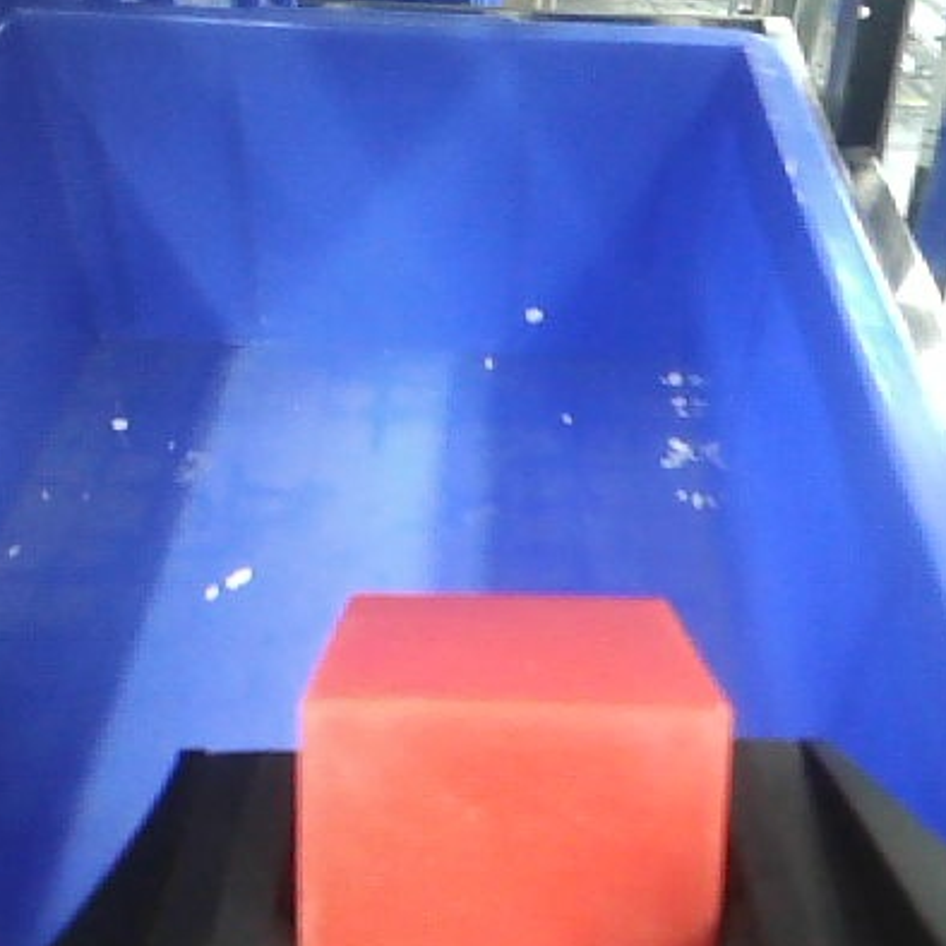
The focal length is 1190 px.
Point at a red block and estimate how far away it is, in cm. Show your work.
Location: (512, 771)
Opposite edges: (298, 840), (723, 845)
Apparent size = √((723 − 298)² + (845 − 840)²) = 425 px
True size ≈ 3.4 cm
Depth = focal length × true size ÷ apparent size = 1190 × 3.4 ÷ 425 = 9.5 cm
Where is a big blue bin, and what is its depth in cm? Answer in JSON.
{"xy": [176, 330], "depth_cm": 62.7}
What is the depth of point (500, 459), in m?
0.567
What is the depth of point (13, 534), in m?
0.512
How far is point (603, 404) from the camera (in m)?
0.604
